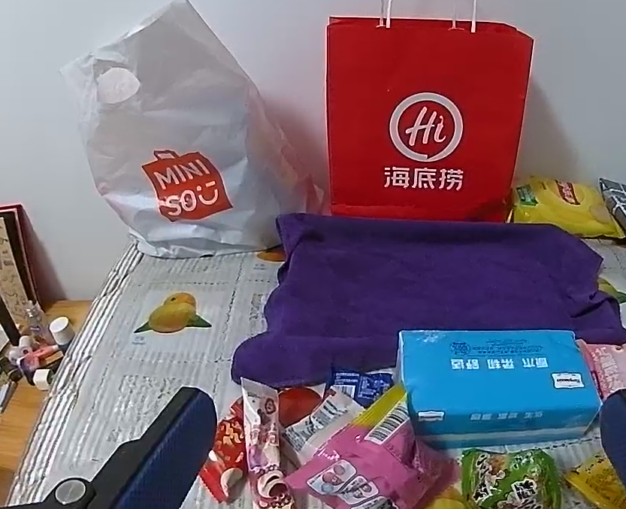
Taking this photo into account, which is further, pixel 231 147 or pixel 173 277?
pixel 173 277

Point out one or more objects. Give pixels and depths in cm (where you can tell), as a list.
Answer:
- green packet (512, 483): 25.8 cm
- red paper bag (430, 118): 49.2 cm
- red-pink stick pack (268, 460): 31.2 cm
- wooden nightstand (13, 400)
- purple towel (433, 291): 49.1 cm
- white Miniso plastic bag (174, 159): 49.6 cm

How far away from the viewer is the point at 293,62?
591mm

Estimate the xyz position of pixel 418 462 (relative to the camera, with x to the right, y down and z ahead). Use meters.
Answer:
(0.065, 0.137, 0.277)

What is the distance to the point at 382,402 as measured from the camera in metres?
0.30

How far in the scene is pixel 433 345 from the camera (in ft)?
1.14

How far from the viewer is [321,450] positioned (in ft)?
0.93

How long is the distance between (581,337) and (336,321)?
9.35 inches

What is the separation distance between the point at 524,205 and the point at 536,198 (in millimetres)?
25

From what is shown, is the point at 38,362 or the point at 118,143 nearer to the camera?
the point at 118,143

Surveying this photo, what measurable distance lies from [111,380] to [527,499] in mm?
380

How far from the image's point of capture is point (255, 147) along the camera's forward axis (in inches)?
19.75

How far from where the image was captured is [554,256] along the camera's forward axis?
49.6 centimetres

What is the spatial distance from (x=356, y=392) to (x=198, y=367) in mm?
158

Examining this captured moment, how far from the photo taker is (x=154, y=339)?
461 millimetres

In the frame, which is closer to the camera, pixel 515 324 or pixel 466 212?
pixel 515 324

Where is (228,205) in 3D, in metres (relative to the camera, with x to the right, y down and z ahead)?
(-0.098, -0.056, 0.527)

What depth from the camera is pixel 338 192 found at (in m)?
0.56
